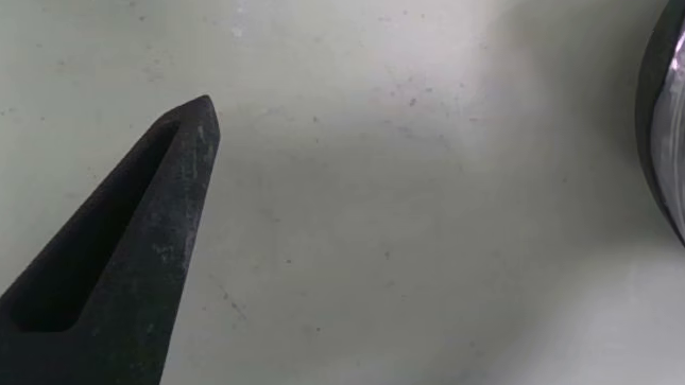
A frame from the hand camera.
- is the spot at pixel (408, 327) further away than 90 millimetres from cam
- Yes.
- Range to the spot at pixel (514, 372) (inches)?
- Roughly 5.8 inches.
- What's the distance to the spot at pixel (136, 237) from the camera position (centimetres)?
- Roughly 9.0 centimetres.
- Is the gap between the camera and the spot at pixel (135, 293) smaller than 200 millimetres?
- Yes.
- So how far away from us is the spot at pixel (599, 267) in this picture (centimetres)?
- Roughly 14.3 centimetres.
